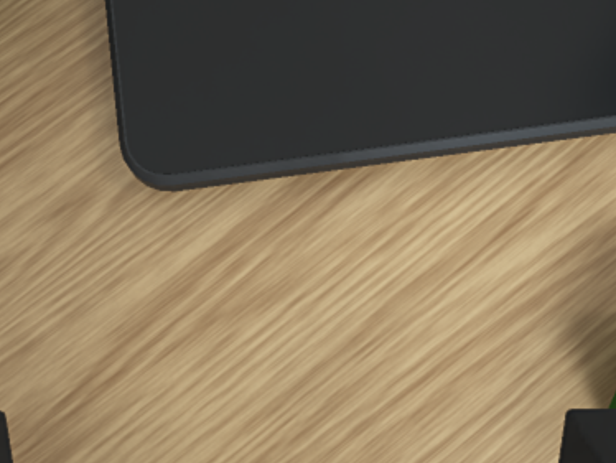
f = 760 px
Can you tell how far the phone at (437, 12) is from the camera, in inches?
Approx. 6.7 in.

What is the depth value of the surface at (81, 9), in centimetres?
Approx. 17.9 cm.

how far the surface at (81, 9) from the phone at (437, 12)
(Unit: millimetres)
Approx. 81 mm.

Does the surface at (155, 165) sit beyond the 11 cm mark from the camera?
Yes.

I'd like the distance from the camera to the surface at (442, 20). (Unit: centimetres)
Approx. 17.1 cm.

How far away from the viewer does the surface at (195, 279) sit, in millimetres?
Approx. 166 mm.

